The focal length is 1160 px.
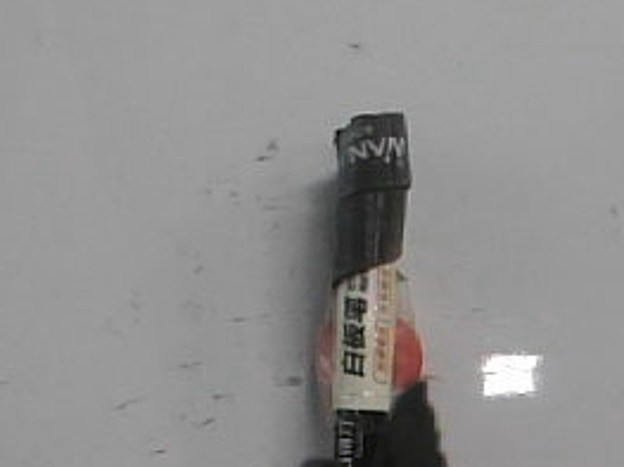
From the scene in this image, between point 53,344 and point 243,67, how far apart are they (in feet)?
0.325

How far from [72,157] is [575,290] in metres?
0.153

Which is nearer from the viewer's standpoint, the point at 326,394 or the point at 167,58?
the point at 326,394

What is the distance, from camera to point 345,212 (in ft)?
1.044

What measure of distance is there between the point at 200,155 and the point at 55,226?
0.047 meters

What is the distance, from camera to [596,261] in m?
0.332

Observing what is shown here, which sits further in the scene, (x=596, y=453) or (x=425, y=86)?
(x=425, y=86)

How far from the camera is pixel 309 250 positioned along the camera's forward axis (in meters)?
0.339

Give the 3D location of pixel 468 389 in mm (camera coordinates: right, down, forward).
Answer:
(44, 44, 327)

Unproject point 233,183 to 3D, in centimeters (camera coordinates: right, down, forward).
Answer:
(-2.3, -1.5, 34.6)

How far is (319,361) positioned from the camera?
32.8cm

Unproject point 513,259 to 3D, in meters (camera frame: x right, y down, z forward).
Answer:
(0.059, 0.008, 0.334)

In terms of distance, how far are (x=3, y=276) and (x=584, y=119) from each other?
0.176 metres

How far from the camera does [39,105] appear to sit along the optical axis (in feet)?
1.166

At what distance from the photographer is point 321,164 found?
0.345 m

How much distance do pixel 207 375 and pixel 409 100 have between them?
0.330ft

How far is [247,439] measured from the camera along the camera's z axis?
32.8cm

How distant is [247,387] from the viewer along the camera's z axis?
33.1cm

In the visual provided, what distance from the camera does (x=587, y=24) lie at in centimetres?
34.8

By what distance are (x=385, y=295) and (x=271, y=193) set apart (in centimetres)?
6.0

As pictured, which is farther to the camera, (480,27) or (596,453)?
(480,27)
